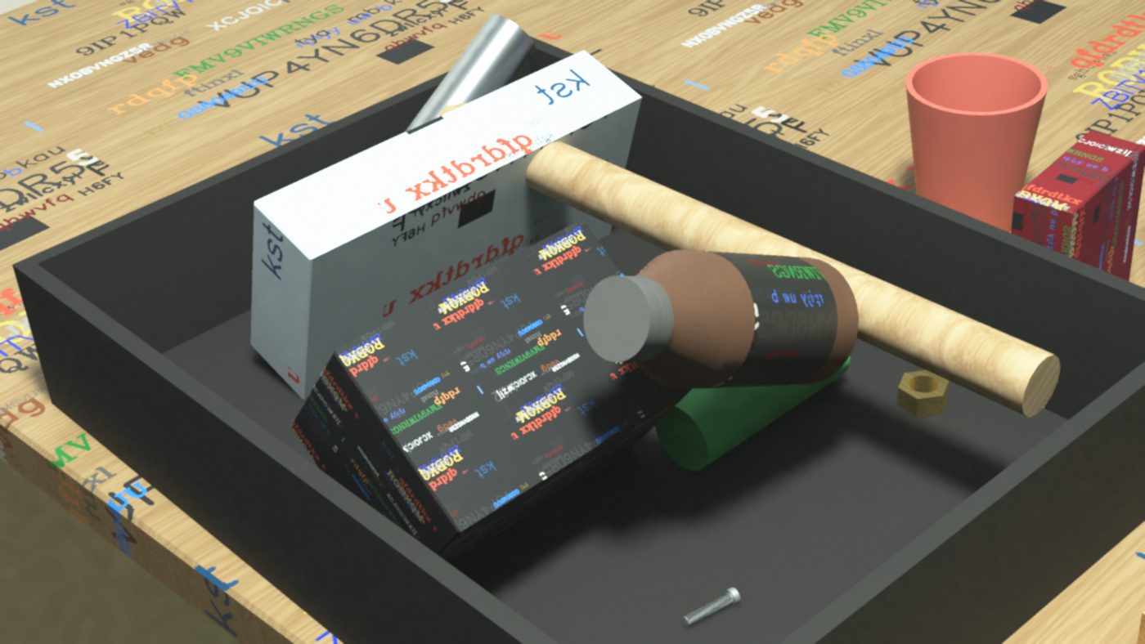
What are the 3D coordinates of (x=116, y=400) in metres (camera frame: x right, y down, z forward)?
(-0.190, 0.033, 0.734)

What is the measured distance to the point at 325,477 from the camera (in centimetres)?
62.4

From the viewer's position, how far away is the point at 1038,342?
0.734 meters

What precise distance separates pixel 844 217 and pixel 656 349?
0.693 feet

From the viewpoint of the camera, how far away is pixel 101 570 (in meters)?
1.422

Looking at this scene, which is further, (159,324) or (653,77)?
(653,77)

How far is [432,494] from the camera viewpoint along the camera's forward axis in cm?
62.2

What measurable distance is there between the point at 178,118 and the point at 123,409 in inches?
13.48

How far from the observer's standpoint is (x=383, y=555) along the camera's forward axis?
0.599 meters

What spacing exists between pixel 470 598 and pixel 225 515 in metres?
0.167

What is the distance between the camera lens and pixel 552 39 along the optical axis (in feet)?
3.584

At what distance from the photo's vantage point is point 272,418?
77.6cm

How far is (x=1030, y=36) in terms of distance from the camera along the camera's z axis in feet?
3.457

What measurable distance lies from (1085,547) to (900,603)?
0.403ft

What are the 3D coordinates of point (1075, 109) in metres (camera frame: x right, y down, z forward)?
(0.279, -0.118, 0.974)

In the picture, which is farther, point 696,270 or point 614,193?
point 614,193

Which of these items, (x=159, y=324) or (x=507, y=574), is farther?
(x=159, y=324)
